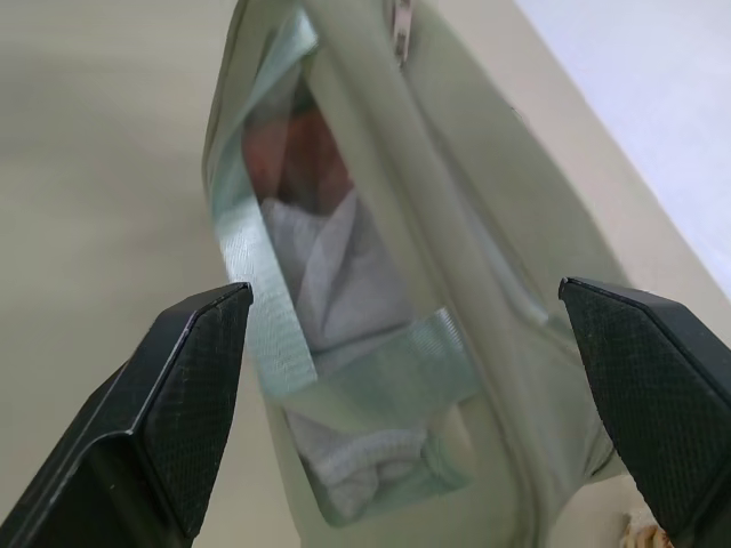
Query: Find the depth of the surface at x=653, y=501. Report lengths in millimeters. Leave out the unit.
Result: 71
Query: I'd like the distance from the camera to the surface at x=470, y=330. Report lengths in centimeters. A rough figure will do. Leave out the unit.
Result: 12
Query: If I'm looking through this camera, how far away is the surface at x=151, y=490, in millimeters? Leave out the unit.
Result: 60
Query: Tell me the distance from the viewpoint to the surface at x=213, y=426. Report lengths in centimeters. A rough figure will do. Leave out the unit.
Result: 8
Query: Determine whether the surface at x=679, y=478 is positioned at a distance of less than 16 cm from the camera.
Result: Yes
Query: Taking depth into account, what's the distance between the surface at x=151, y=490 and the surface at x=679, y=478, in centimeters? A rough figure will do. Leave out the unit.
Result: 8
